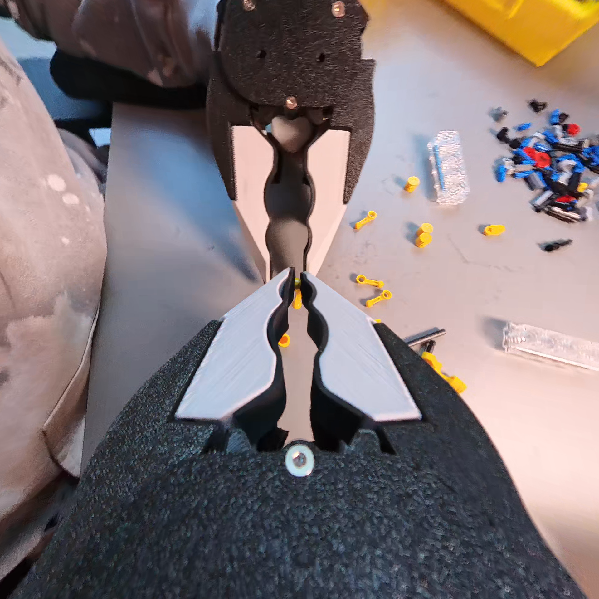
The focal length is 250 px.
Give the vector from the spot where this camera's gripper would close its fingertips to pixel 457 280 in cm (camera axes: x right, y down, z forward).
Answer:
(13.5, -0.1, 6.2)

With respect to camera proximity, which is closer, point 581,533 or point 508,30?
point 581,533

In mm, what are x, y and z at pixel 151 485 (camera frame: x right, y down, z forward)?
(-28, 36, 48)

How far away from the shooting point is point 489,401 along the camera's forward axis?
0.622 feet

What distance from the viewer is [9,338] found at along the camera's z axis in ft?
0.43

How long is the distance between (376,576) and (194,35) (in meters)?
0.29

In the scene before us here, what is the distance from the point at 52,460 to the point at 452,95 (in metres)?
0.48

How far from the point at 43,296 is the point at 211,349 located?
0.13 metres

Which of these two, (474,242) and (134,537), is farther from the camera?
(474,242)

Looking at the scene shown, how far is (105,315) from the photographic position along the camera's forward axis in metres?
0.20

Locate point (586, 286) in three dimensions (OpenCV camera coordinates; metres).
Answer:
(0.248, -0.011, 0.218)

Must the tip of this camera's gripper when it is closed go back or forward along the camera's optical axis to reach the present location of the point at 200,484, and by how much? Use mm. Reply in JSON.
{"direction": "back", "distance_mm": 105}

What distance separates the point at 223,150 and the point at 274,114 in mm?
36

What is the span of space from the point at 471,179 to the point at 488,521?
0.933ft

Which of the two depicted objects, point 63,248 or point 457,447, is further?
point 63,248

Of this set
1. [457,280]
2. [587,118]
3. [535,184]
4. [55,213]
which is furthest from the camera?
[587,118]

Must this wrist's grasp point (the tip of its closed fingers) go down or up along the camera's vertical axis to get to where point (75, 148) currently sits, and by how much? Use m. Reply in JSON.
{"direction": "up", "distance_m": 0.133}

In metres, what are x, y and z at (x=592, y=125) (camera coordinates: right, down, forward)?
(0.309, -0.184, 0.265)

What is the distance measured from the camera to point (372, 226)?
225mm

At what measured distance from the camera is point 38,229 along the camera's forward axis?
0.14 metres

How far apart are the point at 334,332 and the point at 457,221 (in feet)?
0.69

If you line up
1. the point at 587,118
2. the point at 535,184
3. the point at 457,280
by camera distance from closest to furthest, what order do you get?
the point at 457,280 → the point at 535,184 → the point at 587,118

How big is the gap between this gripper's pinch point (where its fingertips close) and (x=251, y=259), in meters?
0.07

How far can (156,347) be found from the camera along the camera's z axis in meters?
0.19

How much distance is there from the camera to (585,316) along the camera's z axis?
8.28 inches

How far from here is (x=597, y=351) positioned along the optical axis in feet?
0.60

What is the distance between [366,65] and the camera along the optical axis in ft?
0.44
